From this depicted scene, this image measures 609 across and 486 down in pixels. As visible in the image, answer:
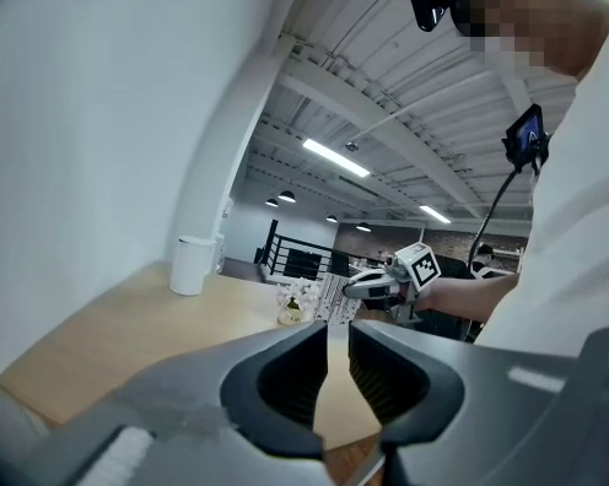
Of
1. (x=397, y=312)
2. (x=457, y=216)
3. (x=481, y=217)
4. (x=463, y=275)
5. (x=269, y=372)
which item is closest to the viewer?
(x=269, y=372)

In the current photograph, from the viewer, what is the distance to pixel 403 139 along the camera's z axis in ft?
6.637

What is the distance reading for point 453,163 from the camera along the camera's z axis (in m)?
2.302

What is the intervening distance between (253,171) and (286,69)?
333.5 centimetres

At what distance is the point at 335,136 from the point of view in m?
2.831

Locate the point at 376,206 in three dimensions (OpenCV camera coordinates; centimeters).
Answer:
(179.7, -90.2, 436.1)

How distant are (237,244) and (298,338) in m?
4.949

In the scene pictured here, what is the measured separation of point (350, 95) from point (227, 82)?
1.368m

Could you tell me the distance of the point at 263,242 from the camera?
4.810m

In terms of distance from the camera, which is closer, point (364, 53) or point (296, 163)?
point (364, 53)

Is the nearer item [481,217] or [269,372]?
[269,372]

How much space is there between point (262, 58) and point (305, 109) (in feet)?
4.352

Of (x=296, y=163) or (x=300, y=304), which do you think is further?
(x=296, y=163)

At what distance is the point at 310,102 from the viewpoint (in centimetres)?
218.9

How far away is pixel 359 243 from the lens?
185.72 inches

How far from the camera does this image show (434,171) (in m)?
2.286

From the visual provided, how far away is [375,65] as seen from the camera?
1.295 metres

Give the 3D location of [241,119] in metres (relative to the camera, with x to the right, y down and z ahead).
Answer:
(-0.515, -0.937, 1.242)

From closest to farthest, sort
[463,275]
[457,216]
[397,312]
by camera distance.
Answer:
[397,312] → [463,275] → [457,216]

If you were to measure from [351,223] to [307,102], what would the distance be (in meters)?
3.316

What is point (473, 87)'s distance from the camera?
99.5cm

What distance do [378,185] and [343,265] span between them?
83.22 inches

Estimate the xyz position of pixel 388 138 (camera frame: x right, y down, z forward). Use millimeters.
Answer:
(1041, -1327, 1965)
